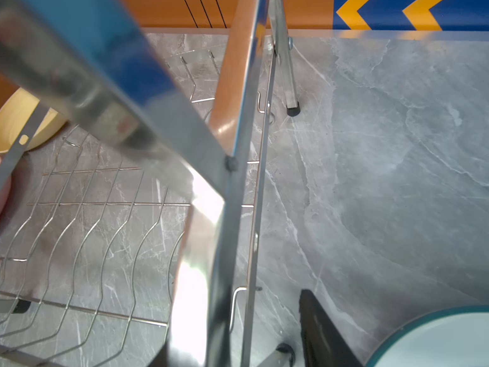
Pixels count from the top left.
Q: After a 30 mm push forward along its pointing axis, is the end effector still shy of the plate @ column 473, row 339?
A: No
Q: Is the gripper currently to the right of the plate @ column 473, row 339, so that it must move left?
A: No
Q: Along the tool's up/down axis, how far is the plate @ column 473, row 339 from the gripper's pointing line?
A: Down by 58 mm
